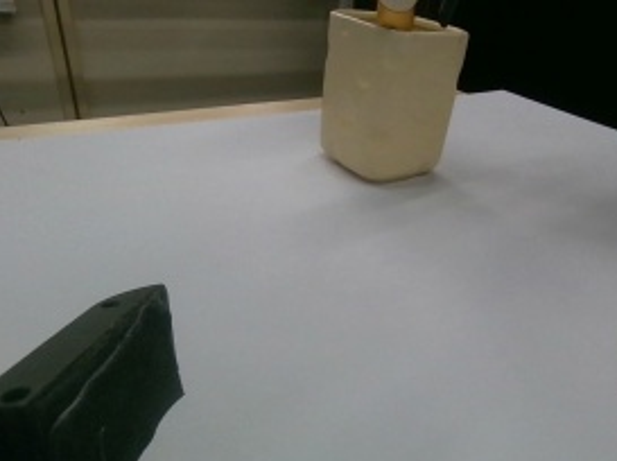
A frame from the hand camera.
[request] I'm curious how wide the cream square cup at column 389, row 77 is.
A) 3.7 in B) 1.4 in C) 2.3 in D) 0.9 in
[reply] A) 3.7 in
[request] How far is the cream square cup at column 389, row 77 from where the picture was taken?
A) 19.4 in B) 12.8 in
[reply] B) 12.8 in
